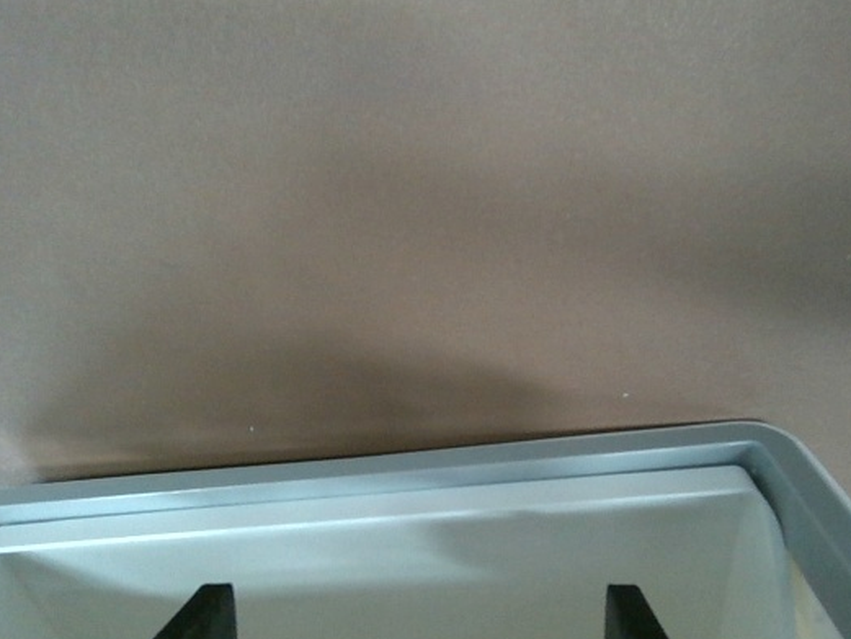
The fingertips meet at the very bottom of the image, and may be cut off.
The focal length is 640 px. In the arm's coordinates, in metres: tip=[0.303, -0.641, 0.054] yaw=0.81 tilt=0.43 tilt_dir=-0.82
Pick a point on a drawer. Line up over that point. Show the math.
Drawer: at (423, 471)
Spot straight below the gripper: (421, 622)
Error right in the picture ~ -0.002 m
Error up in the picture ~ 0.012 m
Picture right, in the arm's axes = (cos(yaw), sin(yaw)) = (cos(0.81), sin(0.81)) = (0.689, 0.724)
Picture up, in the arm's axes = (-sin(yaw), cos(yaw)) = (-0.724, 0.689)
Move = error right * picture right + error up * picture up = -0.002 * (0.689, 0.724) + 0.012 * (-0.724, 0.689) = (-0.010, 0.007) m
New position = tip + move = (0.303, -0.641) + (-0.010, 0.007) = (0.293, -0.634) m
Length of the move = sqrt((-0.010)**2 + 0.007**2) = 0.012 m
Already lined up (within 0.02 m)? 0.012 < 0.02, so yes
